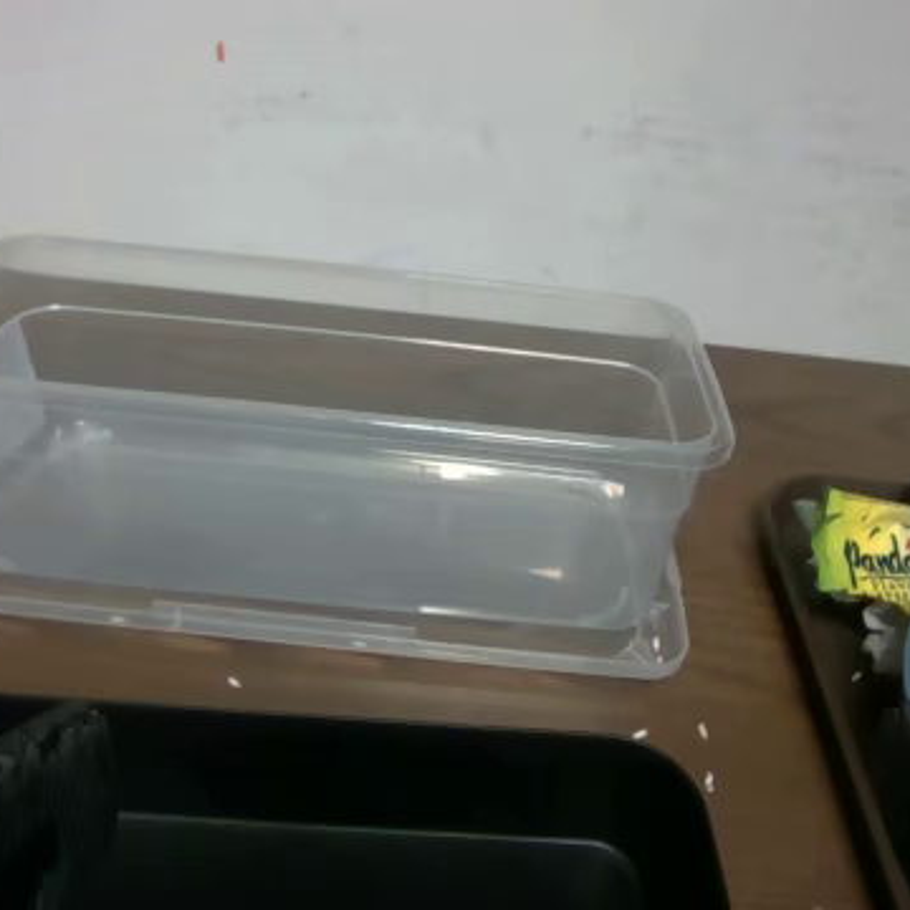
Give the horizontal offset in the image from the fingertips to the black tray at 289,810. Use m. Tell me briefly.
I'd say 0.063 metres left.

What forward distance along the gripper's axis separates the fingertips from the black tray at 289,810? Use m. Tell me briefly.
About 0.110 metres, forward only.

Using the camera on the wrist, should the hand be nudged up or down to point right at the black tray at 289,810? Tell me briefly.
Nudge it down.

